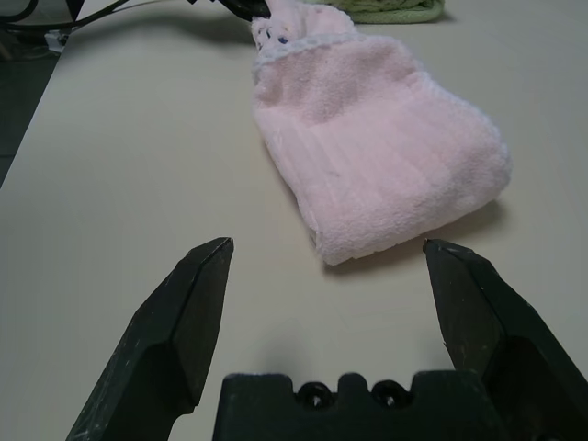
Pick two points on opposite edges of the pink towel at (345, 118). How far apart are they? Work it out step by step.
Actual size ≈ 11.4 cm
Opposite edges: (271, 154), (430, 77)
Apparent size = √((430 − 271)² + (154 − 77)²) = 177 px
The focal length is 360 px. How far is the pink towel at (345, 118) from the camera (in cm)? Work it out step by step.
Depth = focal length × actual size ÷ apparent size = 360 × 11.4 ÷ 177 = 23.2 cm
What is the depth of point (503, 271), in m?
0.207
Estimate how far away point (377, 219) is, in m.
0.191
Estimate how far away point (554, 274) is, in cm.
20.8
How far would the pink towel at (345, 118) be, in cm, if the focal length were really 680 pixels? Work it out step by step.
Depth = focal length × actual size ÷ apparent size = 680 × 11.4 ÷ 177 = 43.8 cm
